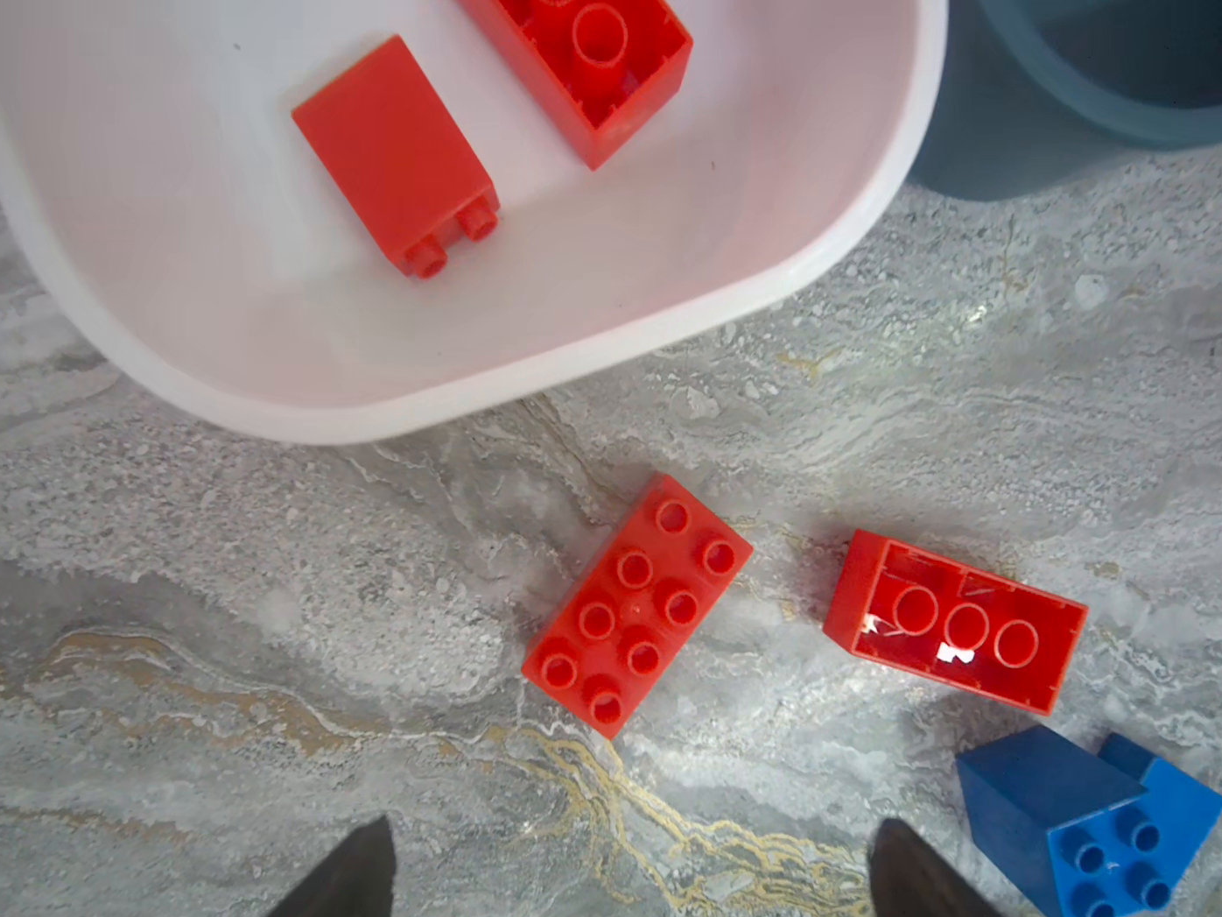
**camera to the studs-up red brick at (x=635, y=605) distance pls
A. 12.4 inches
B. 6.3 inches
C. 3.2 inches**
B.

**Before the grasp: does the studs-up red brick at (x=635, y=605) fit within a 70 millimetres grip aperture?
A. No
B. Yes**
B.

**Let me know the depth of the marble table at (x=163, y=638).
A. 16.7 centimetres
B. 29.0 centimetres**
A.

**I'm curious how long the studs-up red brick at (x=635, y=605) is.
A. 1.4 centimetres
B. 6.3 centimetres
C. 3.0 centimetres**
B.

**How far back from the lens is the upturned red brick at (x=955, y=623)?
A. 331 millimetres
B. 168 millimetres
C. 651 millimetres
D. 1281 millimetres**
B.

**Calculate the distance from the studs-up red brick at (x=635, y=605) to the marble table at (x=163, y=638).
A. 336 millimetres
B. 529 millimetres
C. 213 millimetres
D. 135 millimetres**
D.

